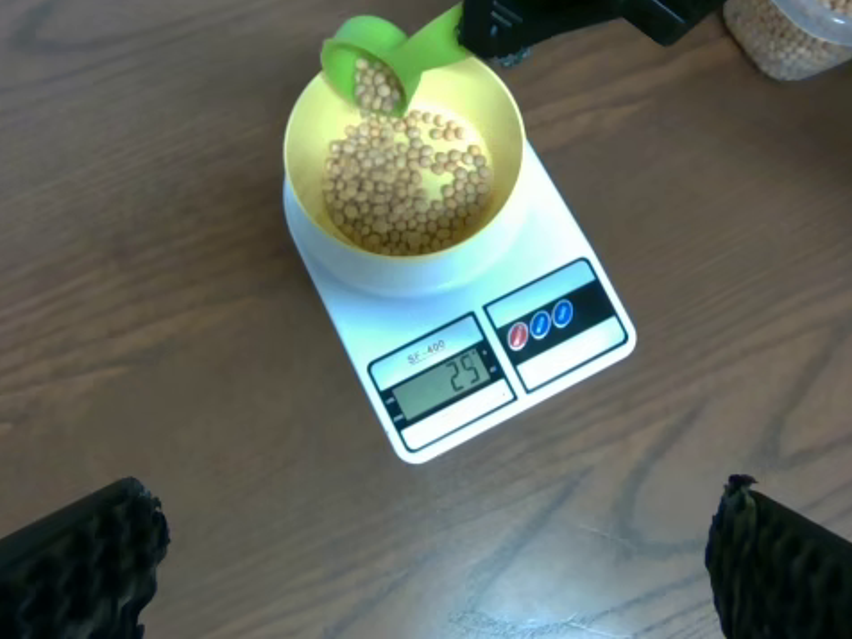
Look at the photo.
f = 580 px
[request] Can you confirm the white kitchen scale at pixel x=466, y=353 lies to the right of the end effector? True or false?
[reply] True.
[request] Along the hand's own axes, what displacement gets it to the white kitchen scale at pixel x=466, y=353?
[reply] 14 mm right, 89 mm down, 213 mm forward.
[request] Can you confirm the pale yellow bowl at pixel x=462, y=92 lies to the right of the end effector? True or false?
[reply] True.
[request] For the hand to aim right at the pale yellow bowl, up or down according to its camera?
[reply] Up.
